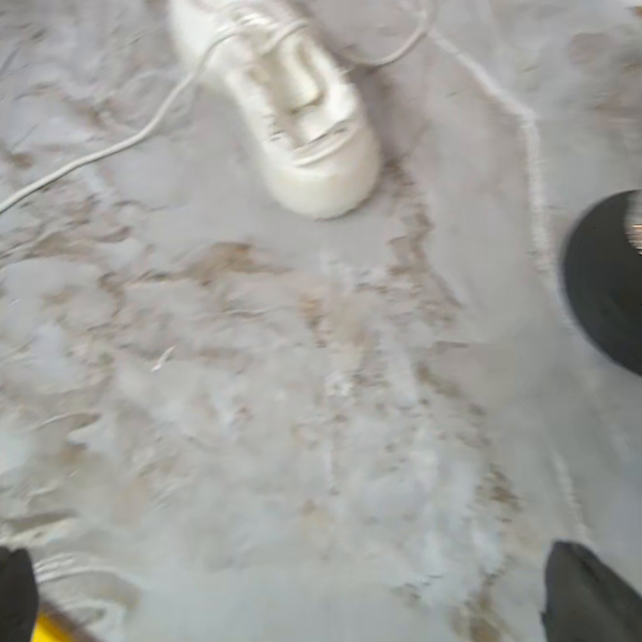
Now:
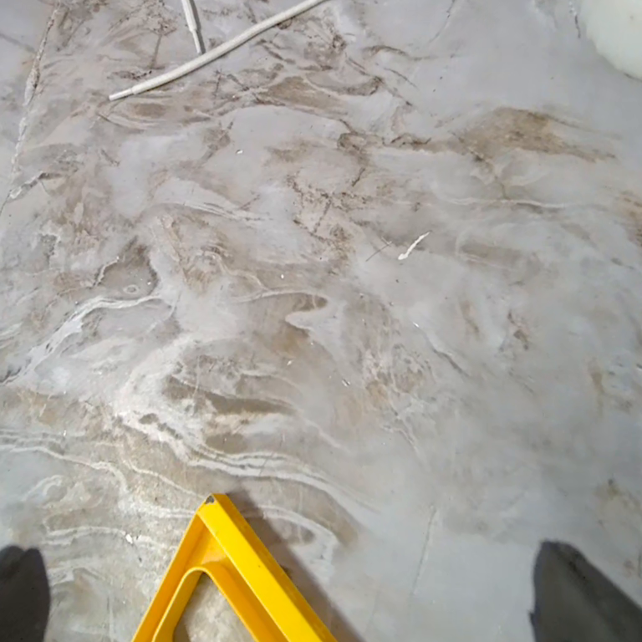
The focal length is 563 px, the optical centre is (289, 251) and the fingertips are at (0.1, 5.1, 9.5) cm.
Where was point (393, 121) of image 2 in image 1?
[140, 261]
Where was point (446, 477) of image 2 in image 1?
[202, 531]
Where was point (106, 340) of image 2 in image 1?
out of view
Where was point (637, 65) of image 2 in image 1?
[297, 207]
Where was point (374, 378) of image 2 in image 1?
[142, 469]
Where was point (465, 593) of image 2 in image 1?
[221, 616]
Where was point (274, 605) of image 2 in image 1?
out of view
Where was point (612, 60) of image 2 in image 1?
[282, 204]
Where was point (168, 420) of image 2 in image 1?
out of view
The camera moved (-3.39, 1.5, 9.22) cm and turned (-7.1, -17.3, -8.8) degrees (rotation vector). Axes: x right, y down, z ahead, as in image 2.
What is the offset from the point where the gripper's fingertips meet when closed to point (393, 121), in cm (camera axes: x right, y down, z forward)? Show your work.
Same point in image 1: (140, 261)
Lens distortion: small
Corrected for the turn = (140, 261) rotated by (7.1, 17.3, 8.8) degrees = (318, 182)
Disparity in x = 318 - 393 = -75 px
Pixels from centre = 318 - 289 = 29 px
Depth = (focal length * move right - pixels from centre * move ahead) / disparity = (563 * (-3.39) - 29 * 9.22) / (-75) = (-1908.57 - 267.38) / (-75) = -2175.95 / (-75) = 29.0 cm
Right of the camera ~ 5.4 cm
Down from the camera ~ -6.3 cm
From the fingertips = (right, down, depth) - fingertips = (5.4, -6.3, 29.0) - (0.1, 5.1, 9.5) = (5.3, -11.4, 19.5) cm
Would closing now pinch that exact spot? no
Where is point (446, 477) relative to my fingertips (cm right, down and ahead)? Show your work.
Same point in image 1: (202, 531)
Lens distortion: small
Corrected for the turn = (202, 531) rotated by (7.1, 17.3, 8.8) degrees = (339, 443)
Disparity in x = 339 - 446 = -107 px
Pixels from centre = 339 - 289 = 50 px
Depth = (focal length * move right - pixels from centre * move ahead) / disparity = (563 * (-3.39) - 50 * 9.22) / (-107) = (-1908.57 - 461) / (-107) = -2369.57 / (-107) = 22.1 cm
Right of the camera ~ 6.2 cm
Down from the camera ~ 8.3 cm
From the fingertips = (right, down, depth) - fingertips = (6.2, 8.3, 22.1) - (0.1, 5.1, 9.5) = (6.1, 3.2, 12.6) cm
Would closing now pinch that exact spot? no
